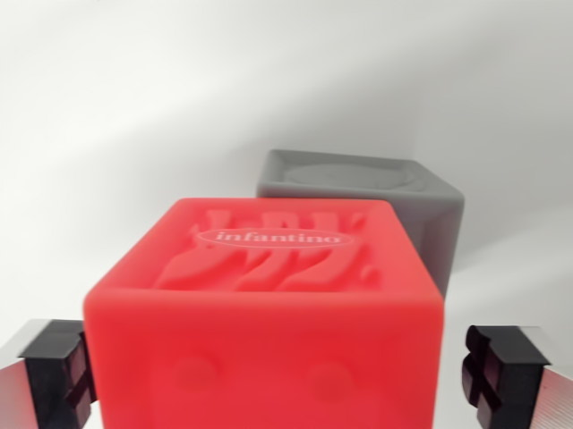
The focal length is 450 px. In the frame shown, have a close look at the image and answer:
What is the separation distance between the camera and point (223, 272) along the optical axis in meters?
0.075

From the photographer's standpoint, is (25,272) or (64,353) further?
(25,272)

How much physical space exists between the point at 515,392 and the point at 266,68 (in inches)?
4.70

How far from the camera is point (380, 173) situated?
0.467 ft

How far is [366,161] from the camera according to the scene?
6.33 inches

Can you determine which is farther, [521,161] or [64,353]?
[521,161]

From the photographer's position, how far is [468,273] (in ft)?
0.580

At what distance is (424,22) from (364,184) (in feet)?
0.213

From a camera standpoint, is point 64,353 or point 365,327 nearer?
point 365,327

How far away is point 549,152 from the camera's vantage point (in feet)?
0.533

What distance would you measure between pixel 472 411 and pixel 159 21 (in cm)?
19.7

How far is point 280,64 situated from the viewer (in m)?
0.154

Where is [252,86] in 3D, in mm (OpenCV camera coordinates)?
(-14, -45, 157)

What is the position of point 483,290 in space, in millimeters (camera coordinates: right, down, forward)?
(74, 29, 179)

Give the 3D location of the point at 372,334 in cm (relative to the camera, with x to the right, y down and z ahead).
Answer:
(1.2, 1.8, 6.7)

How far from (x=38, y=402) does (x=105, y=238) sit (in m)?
0.092

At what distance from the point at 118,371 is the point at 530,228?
15.5 centimetres

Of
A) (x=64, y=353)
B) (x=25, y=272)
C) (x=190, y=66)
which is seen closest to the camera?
(x=64, y=353)

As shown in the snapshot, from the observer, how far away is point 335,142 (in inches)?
6.38

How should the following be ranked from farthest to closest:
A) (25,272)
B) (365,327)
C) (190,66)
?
(25,272) → (190,66) → (365,327)

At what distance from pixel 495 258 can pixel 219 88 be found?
121 millimetres

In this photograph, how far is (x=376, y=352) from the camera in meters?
0.068

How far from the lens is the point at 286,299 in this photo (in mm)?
65
